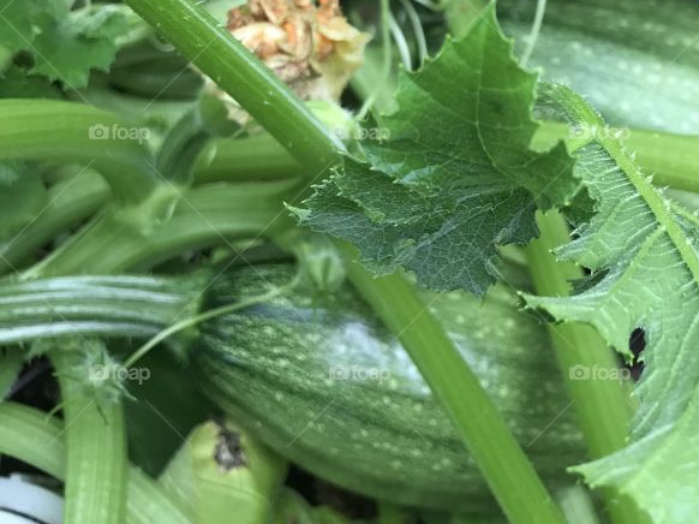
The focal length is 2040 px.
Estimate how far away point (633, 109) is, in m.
0.84
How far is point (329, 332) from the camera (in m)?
0.79
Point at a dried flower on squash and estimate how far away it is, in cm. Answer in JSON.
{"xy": [297, 35], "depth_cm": 73.7}
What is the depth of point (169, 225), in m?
0.78
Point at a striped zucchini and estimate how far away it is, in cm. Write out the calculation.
Location: (382, 391)
Opposite edges: (191, 357), (575, 428)
Apparent span = √((575 − 191)² + (428 − 357)²) = 391 px
Real span ≈ 15.2 cm
Depth = focal length × real span / apparent span = 2040 × 15.2 / 391 = 79.3 cm
